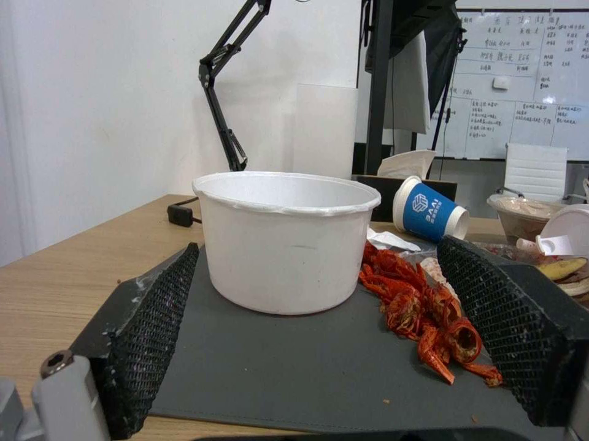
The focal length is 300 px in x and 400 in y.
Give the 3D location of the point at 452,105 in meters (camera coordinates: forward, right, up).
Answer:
(2.382, 1.274, 0.723)

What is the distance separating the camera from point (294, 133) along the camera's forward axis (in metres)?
0.76

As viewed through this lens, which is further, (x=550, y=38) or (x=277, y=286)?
(x=550, y=38)

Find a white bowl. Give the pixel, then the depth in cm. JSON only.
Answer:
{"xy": [284, 239], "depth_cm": 26.9}

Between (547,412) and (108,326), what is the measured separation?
0.12 metres

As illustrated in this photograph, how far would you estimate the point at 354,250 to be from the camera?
1.007 feet

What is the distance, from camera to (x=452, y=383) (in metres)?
0.23

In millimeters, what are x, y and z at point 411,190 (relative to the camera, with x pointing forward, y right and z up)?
(573, 227, 50)

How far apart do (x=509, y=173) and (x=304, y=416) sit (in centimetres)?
274.8

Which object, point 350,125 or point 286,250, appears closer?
point 286,250

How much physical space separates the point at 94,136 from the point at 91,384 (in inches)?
35.65

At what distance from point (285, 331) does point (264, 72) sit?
1.854 feet

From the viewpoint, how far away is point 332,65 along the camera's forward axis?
27.31 inches

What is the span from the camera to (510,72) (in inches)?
89.04

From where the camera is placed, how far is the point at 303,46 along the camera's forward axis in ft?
2.27

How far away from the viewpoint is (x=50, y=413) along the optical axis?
0.06 m

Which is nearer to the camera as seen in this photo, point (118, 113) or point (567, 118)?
point (118, 113)

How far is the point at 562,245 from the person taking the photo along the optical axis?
1.240ft
